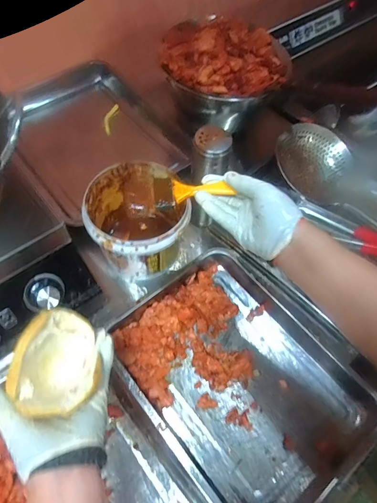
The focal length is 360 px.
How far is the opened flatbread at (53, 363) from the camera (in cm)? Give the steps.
Edge pixels: (54, 308), (53, 417)
Physical size ≈ 12.0 cm
Apparent size = √((54 - 53)² + (417 - 308)²) = 109 px
Depth = focal length × physical size / apparent size = 360 × 12.0 / 109 = 39.6 cm
